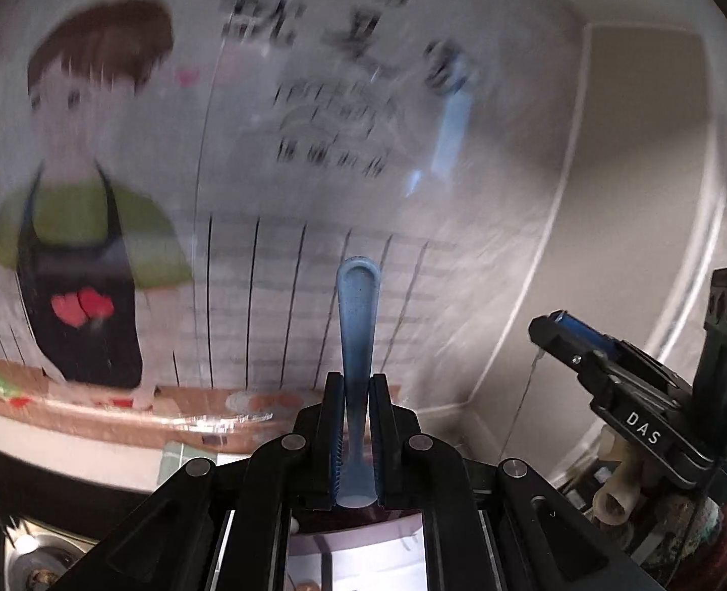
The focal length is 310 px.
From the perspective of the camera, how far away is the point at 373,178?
0.257m

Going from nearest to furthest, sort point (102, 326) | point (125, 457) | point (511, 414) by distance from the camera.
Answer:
point (102, 326) < point (125, 457) < point (511, 414)

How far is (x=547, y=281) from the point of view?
0.357 metres

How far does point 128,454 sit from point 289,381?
0.260m

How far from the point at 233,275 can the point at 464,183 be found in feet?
0.780

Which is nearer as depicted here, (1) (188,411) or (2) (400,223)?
(2) (400,223)

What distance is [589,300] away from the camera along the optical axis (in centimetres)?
29.4

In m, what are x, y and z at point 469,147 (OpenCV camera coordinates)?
(0.104, -0.145, 0.267)

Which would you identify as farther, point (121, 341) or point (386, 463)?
point (121, 341)

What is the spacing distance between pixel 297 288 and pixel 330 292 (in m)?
0.033

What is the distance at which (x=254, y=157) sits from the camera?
0.216m

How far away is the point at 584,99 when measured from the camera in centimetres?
26.6

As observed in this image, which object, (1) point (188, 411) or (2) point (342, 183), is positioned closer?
(2) point (342, 183)

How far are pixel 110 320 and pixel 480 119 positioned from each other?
418 millimetres

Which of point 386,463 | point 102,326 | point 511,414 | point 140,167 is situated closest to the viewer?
point 386,463

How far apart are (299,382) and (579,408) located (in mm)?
339

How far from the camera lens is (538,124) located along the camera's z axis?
274mm

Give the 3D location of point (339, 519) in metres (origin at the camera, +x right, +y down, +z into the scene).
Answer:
(-0.021, 0.205, 0.231)

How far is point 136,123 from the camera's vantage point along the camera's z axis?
16.6cm

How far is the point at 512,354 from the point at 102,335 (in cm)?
51.8

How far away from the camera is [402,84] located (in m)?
0.220

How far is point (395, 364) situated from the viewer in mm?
378

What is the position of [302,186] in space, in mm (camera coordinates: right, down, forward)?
(-49, -90, 242)
